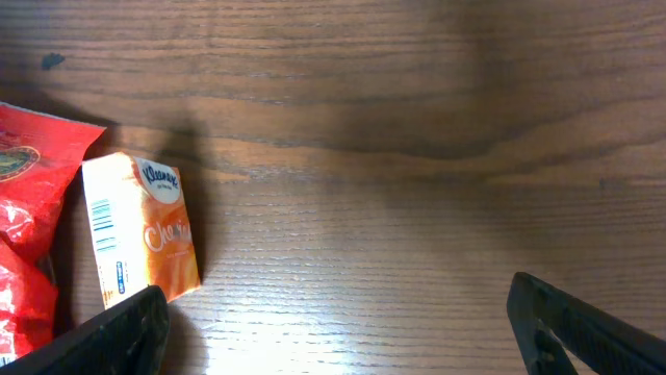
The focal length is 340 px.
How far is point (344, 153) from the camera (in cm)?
19.9
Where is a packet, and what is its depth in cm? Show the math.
Location: (135, 201)
Edge pixels: (91, 236), (187, 218)
Apparent size = sqrt((187 - 91)^2 + (236 - 218)^2) = 98 px
Physical size: about 4.8 cm
Distance from the camera = focal length * physical size / apparent size = 340 * 4.8 / 98 = 16.7 cm
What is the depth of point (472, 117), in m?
0.196
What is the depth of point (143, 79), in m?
0.212
